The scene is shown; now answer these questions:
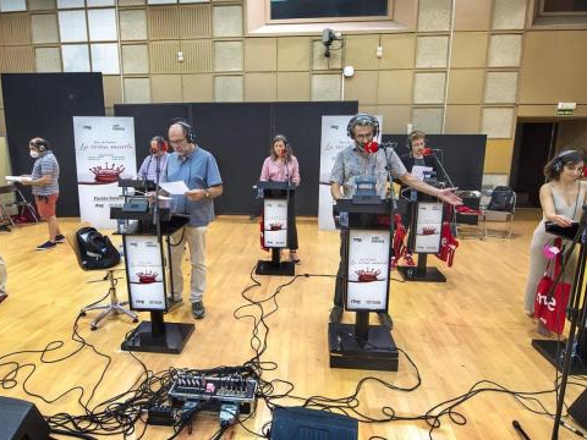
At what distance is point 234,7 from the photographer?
776 cm

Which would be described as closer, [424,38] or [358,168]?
[358,168]

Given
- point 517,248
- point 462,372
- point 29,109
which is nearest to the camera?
point 462,372

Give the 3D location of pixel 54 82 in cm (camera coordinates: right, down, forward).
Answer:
(-471, -271, 724)

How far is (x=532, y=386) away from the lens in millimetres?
2649

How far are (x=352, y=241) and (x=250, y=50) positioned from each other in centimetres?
663

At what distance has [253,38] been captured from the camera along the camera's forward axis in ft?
25.7

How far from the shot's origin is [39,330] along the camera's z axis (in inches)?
129

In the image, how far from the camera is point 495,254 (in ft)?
19.1

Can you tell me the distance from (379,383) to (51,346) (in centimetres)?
261

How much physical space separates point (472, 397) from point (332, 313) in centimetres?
128

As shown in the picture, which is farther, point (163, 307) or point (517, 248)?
point (517, 248)

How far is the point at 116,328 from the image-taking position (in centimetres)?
334

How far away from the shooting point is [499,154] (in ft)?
26.3

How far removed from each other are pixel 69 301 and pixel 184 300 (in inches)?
47.8

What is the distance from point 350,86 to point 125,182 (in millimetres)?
6024

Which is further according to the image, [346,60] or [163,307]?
[346,60]

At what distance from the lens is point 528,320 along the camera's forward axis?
365cm

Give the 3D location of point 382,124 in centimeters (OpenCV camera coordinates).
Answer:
(167, -182, 720)

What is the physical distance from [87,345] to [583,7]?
33.8 ft

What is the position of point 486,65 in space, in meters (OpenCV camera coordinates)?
(3.82, -3.08, 7.65)

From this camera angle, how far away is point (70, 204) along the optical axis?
7783 mm

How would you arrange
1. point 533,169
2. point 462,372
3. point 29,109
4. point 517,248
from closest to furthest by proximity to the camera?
1. point 462,372
2. point 517,248
3. point 29,109
4. point 533,169
